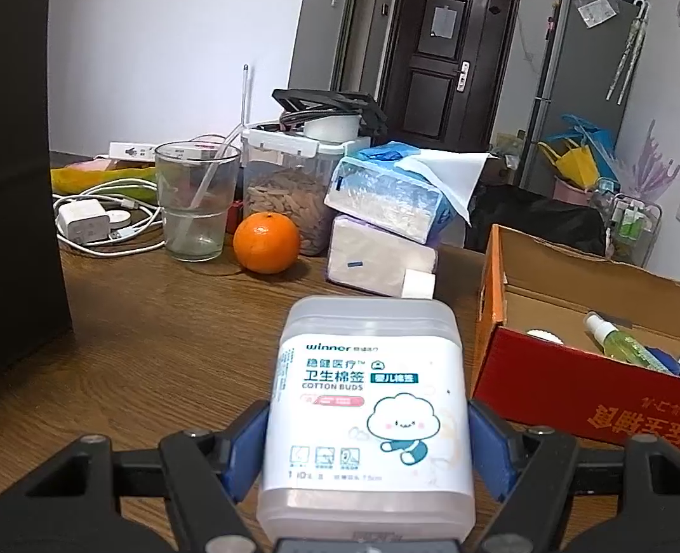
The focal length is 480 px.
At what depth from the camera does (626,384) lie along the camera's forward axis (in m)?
0.269

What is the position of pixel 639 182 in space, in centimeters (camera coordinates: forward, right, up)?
(206.1, 152.5, 49.9)

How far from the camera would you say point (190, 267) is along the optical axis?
0.451 meters

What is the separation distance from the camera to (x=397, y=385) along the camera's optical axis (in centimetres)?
13.2

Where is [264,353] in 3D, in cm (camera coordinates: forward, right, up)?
(34.8, -5.7, -5.7)

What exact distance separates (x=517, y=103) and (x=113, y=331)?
464.9 cm

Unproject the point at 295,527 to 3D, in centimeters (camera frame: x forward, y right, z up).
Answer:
(10.5, -1.2, -6.1)

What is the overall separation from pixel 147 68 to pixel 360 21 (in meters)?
1.879

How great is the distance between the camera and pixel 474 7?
3.957 metres

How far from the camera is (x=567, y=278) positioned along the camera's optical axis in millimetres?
478

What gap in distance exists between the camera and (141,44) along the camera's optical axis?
2.674 meters

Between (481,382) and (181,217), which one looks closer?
(481,382)

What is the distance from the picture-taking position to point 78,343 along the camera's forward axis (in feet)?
1.047

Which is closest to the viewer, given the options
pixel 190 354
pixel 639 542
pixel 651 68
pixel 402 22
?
pixel 639 542

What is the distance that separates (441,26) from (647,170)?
9.616ft

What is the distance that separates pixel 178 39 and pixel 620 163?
2798 mm

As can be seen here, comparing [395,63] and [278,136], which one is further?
[395,63]

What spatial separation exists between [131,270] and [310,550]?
0.422 metres

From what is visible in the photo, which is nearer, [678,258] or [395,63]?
[678,258]

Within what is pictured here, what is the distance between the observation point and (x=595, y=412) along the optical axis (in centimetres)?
28.5

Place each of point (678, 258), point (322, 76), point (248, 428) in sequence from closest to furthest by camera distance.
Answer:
point (248, 428) → point (678, 258) → point (322, 76)

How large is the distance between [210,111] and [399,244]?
2656 mm

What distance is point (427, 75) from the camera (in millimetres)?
4359
